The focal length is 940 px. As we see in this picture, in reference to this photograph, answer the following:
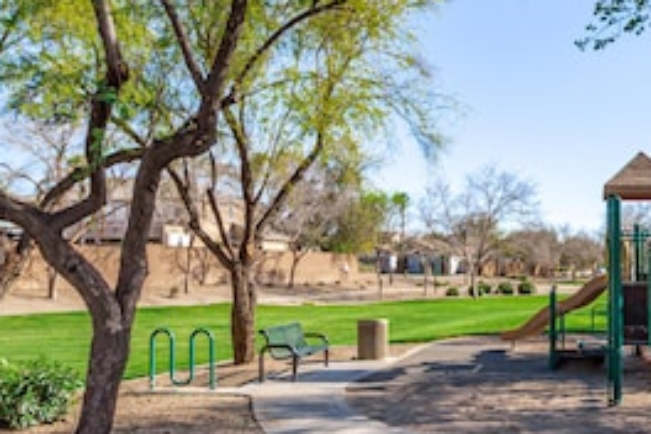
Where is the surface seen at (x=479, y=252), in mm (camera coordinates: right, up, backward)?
(10529, -2452, -63916)

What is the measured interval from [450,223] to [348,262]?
302 inches

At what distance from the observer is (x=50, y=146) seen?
34.0m

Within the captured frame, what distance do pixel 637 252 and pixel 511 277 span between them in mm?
62641

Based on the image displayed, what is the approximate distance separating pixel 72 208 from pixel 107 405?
144 cm

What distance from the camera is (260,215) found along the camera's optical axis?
1750 cm

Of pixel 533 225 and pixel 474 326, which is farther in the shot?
pixel 533 225

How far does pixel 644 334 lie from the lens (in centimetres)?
1505

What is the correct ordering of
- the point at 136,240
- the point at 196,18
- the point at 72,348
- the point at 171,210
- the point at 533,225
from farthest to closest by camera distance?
the point at 533,225, the point at 171,210, the point at 72,348, the point at 196,18, the point at 136,240

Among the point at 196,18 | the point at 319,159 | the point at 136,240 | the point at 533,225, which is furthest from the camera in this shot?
the point at 533,225

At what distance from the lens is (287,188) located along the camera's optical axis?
1608cm

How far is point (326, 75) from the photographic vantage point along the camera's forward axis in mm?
15223

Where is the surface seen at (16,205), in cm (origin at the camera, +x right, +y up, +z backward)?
(-215, 11, -730)

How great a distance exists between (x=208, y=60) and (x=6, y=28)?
2400mm

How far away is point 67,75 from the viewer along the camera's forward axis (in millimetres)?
11600

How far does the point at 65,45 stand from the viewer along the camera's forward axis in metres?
12.7

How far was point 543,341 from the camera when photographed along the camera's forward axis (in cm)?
2249

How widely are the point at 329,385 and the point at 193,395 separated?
191 centimetres

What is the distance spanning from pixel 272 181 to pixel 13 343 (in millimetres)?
10811

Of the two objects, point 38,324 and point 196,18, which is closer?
point 196,18

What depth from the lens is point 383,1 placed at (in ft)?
47.4

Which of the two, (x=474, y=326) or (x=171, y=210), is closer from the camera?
(x=474, y=326)

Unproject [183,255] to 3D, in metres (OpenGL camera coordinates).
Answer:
(-7.13, -1.85, -52.08)
